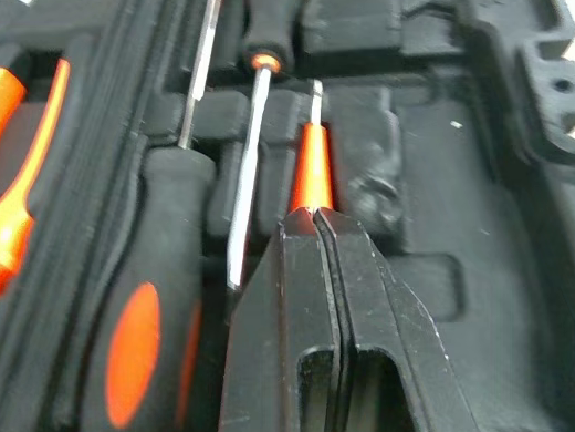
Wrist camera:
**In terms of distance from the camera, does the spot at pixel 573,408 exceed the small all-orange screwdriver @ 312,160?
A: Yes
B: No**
B

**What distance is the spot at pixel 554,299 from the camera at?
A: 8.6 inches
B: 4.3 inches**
B

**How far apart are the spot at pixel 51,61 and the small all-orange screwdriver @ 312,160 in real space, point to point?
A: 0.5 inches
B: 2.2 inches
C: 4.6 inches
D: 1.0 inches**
C

